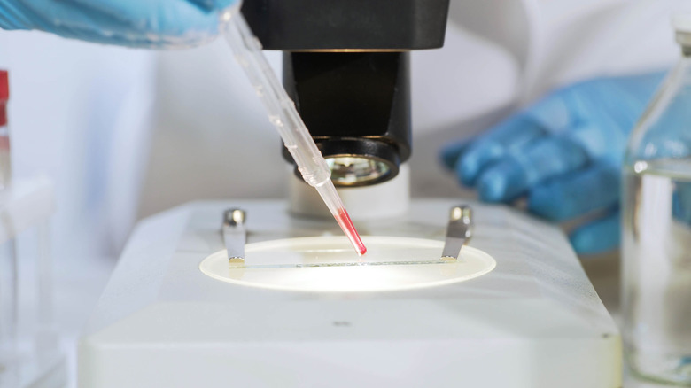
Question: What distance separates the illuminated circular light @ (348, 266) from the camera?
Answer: 0.375m

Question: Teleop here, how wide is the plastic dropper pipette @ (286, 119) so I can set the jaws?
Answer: 0.008m

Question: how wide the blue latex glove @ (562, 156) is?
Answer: 0.097m

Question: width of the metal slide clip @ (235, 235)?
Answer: 0.008m

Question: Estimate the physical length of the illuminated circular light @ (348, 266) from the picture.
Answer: 0.094m

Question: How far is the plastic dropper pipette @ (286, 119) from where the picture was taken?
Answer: 0.368m

